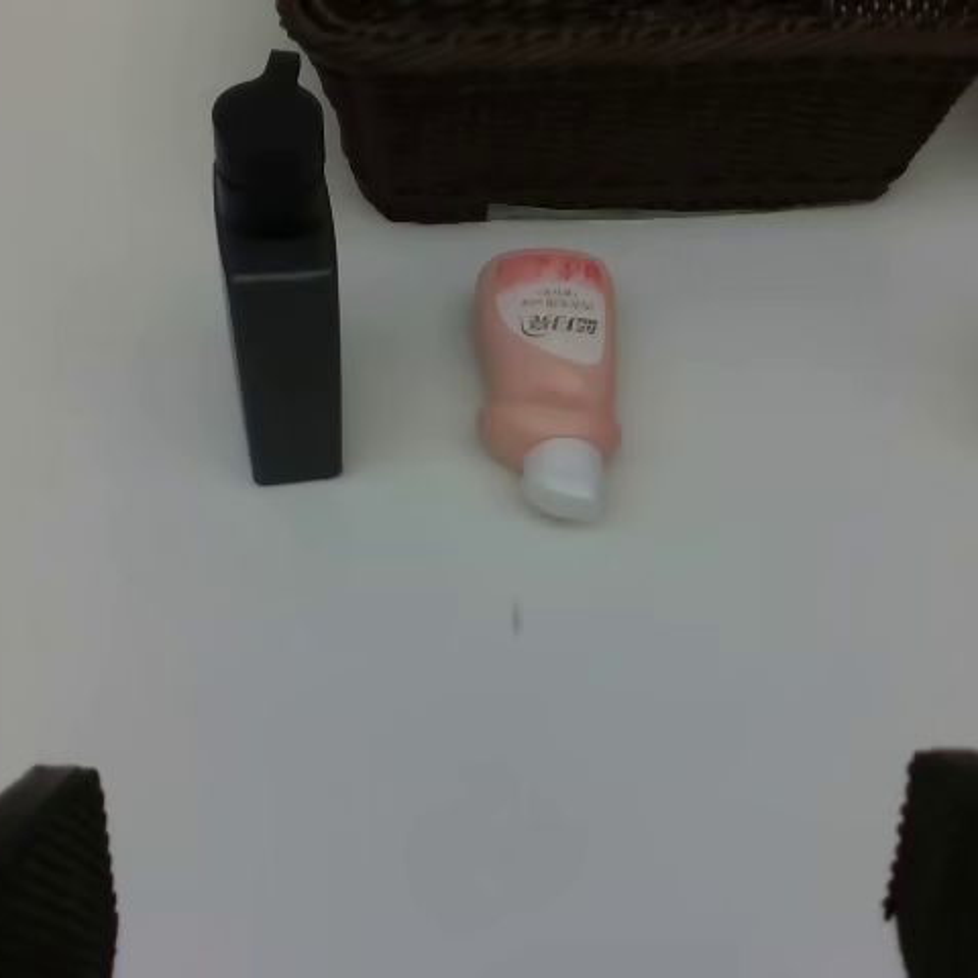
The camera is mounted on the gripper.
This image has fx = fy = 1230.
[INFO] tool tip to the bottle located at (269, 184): 272 millimeters
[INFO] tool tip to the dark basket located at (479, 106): 393 millimeters
